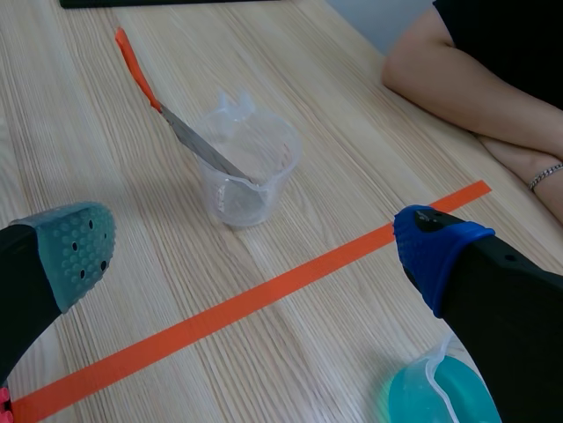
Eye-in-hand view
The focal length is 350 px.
> From the camera's point of view, which is nearer: pixel (369,219) or pixel (145,374)?
A) pixel (369,219) B) pixel (145,374)
B) pixel (145,374)
> farther from camera: pixel (242,33) or pixel (51,398)?
A) pixel (242,33) B) pixel (51,398)
A) pixel (242,33)
> Work out how far pixel (51,398) is from pixel (54,243).
A) 16 cm B) 23 cm C) 11 cm
B) 23 cm
> How far away does pixel (84,386) sit from the point where this was shot?
A) 7 cm B) 25 cm C) 14 cm
B) 25 cm
> How far away does pixel (138,290) sit from the point where this was shot?
A) 46 cm B) 71 cm C) 30 cm D) 19 cm
C) 30 cm
> How far away does pixel (54,243) sit from the point where this was shot?
A) 14 cm B) 8 cm
B) 8 cm
